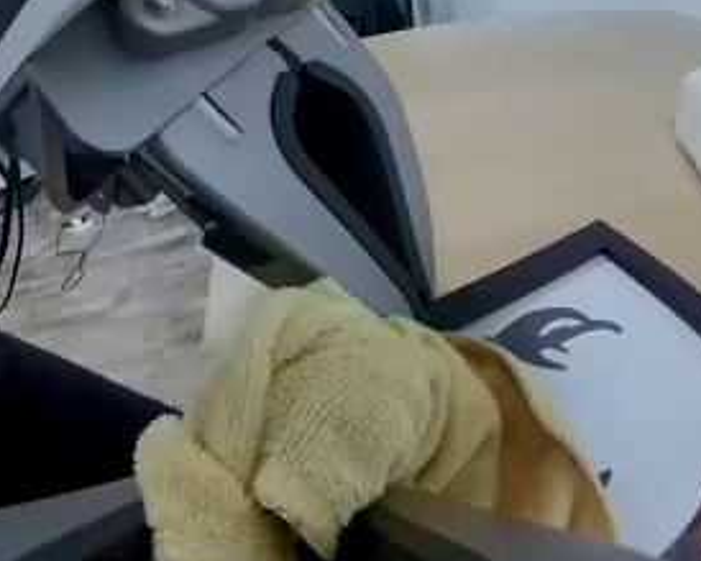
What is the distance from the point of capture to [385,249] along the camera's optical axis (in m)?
0.12

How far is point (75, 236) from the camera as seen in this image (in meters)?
1.96

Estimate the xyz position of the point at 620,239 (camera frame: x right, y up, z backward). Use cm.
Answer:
(12.5, 1.9, -16.7)

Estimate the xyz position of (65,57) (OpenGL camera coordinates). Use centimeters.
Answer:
(-5.4, 4.5, -5.6)

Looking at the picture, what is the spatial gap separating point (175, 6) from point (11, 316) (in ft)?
7.38

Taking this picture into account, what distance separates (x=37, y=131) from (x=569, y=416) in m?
0.17

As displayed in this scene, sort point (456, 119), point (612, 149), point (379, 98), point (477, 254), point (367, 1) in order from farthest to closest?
point (367, 1) > point (456, 119) > point (612, 149) > point (477, 254) > point (379, 98)

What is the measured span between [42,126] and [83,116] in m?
0.01

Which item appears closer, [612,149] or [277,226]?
[277,226]

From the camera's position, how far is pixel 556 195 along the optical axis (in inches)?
8.50

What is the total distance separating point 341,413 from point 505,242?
0.15 m

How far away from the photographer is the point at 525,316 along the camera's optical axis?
14.9cm

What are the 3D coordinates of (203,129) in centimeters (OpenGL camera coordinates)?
(-3.3, 3.5, -8.1)

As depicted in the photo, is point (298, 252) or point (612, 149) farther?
point (612, 149)

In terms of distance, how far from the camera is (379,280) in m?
0.12

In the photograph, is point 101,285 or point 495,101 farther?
point 101,285

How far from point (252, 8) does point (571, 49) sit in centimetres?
53.4

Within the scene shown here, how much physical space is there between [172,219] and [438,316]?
2.03 m

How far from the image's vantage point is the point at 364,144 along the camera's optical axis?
0.415 ft

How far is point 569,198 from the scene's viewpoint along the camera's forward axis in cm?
21.3

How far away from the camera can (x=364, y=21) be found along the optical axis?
6.746 feet

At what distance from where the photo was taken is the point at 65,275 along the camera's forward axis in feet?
5.55

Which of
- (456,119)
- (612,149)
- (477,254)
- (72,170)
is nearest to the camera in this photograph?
(72,170)
